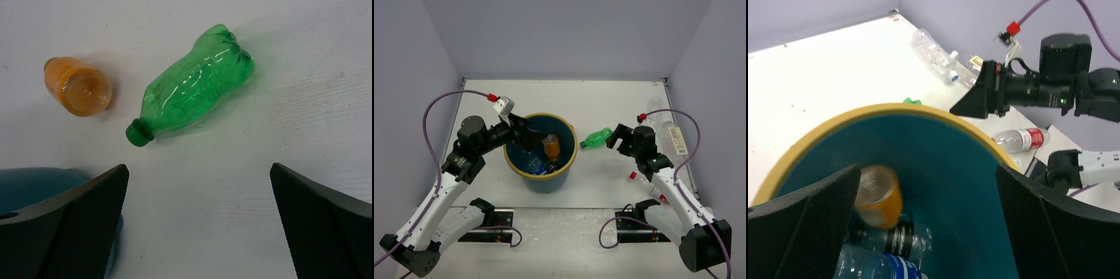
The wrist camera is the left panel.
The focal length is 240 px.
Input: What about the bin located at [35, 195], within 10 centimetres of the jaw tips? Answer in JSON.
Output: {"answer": false}
